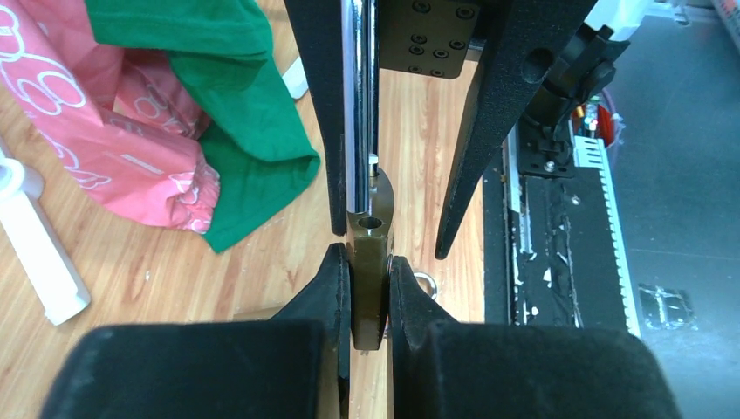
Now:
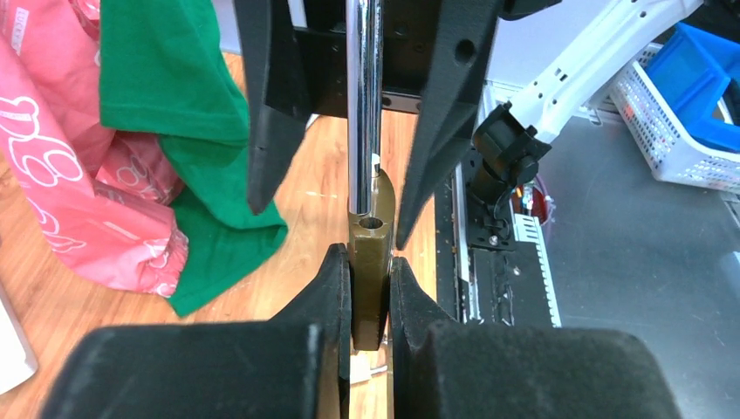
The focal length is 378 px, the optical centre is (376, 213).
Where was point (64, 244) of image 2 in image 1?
[88, 180]
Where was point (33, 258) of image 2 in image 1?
[75, 198]
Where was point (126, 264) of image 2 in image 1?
[155, 200]
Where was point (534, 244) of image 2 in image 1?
[597, 170]
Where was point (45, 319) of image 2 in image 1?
[92, 255]
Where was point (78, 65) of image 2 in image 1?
out of view
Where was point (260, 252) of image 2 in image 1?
[293, 186]
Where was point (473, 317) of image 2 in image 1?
[524, 250]
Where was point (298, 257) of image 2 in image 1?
hidden
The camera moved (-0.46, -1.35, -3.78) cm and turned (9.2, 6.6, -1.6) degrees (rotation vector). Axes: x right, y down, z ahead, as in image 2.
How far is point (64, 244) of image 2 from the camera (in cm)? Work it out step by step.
Same point in image 1: (88, 180)
Lens distortion: small
Without the rotation = (88, 180) rotated by (-9.2, -6.6, 1.6) degrees = (14, 231)
Disparity in x = 14 - 64 = -50 px
Pixels from centre = 14 - 376 = -362 px
Depth = (focal length * move right - pixels from centre * move ahead) / disparity = (378 * (-0.46) - (-362) * (-3.78)) / (-50) = (-173.88 - 1368.36) / (-50) = -1542.24 / (-50) = 30.8 cm
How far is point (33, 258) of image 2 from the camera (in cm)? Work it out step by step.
Same point in image 1: (75, 198)
Lens distortion: small
Without the rotation = (75, 198) rotated by (-9.2, -6.6, 1.6) degrees = (-6, 251)
Disparity in x = -6 - 33 = -39 px
Pixels from centre = -6 - 376 = -382 px
Depth = (focal length * move right - pixels from centre * move ahead) / disparity = (378 * (-0.46) - (-382) * (-3.78)) / (-39) = (-173.88 - 1443.96) / (-39) = -1617.84 / (-39) = 41.5 cm
